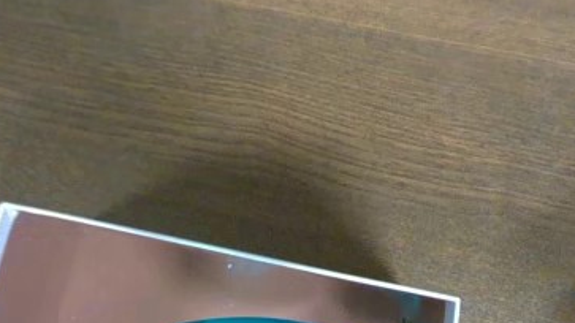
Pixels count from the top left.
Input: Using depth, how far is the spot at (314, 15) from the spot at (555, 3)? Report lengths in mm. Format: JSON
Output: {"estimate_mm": 160}
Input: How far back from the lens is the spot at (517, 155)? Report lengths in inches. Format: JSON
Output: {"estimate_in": 12.4}
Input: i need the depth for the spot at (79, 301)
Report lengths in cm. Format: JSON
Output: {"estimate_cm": 28.6}
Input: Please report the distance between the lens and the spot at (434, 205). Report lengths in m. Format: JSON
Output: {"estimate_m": 0.308}
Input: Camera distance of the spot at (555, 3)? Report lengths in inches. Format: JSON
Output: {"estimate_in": 13.4}
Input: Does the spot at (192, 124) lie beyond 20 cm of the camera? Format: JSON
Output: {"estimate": true}
